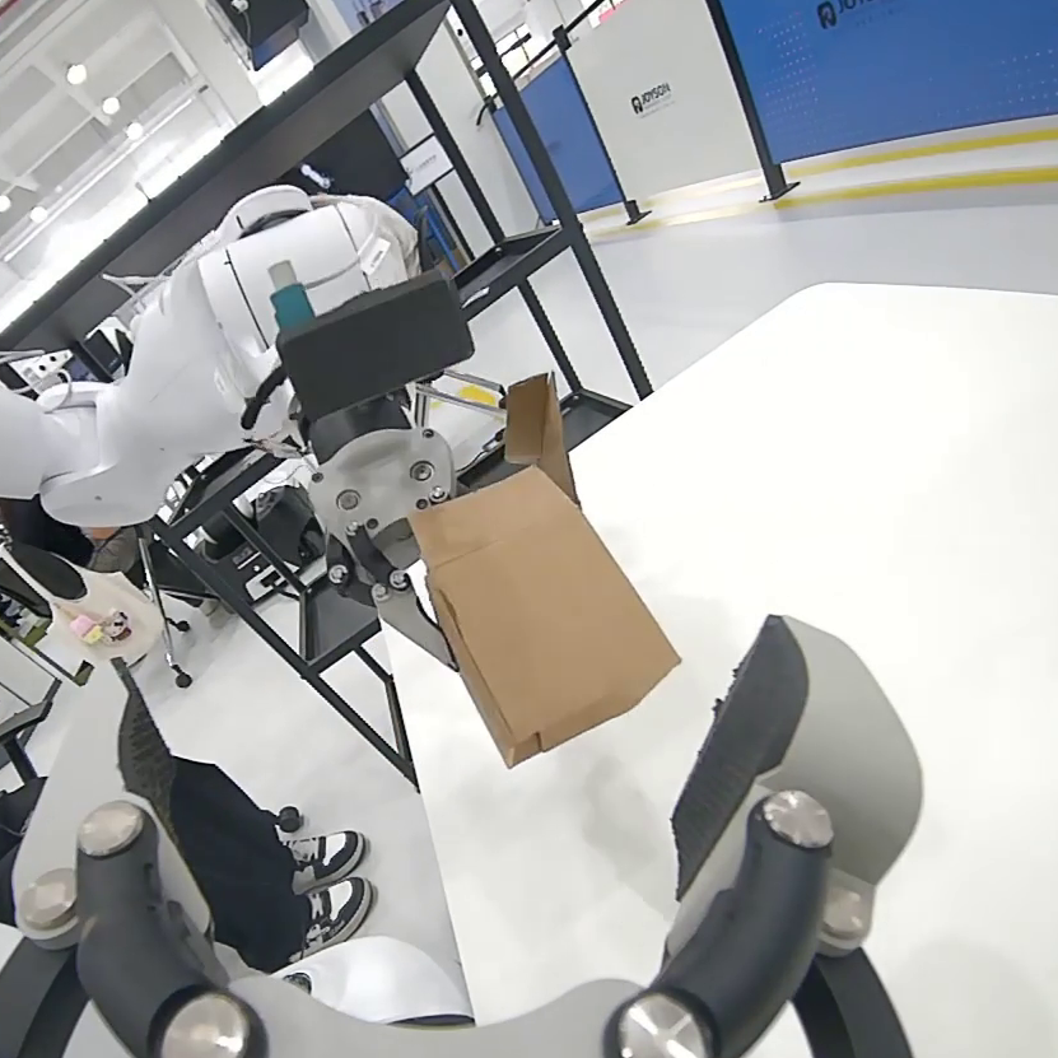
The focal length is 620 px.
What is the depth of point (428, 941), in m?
0.93
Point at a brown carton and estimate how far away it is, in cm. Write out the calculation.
Pixel: (557, 644)
Edge pixels: (435, 612), (597, 537)
Apparent size = √((597 − 435)² + (612 − 537)²) = 179 px
True size ≈ 7.7 cm
Distance from the camera = focal length × true size / apparent size = 620 × 7.7 / 179 = 26.7 cm
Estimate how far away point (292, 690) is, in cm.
179.5
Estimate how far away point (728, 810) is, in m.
0.08
